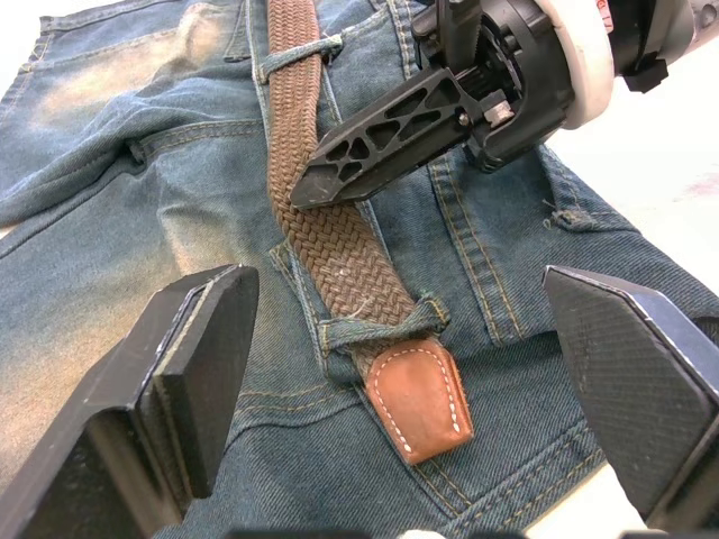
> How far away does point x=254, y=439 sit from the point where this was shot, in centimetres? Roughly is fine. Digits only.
14
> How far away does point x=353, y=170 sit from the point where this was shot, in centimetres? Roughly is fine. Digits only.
15
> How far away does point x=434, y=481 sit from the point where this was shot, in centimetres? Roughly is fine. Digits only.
13
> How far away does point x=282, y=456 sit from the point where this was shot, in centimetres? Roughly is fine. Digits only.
14
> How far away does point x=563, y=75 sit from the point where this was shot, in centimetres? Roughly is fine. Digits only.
13
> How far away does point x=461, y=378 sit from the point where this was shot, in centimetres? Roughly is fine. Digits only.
14
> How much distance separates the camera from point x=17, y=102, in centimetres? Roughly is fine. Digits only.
27
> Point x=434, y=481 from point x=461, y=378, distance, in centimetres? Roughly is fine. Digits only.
3
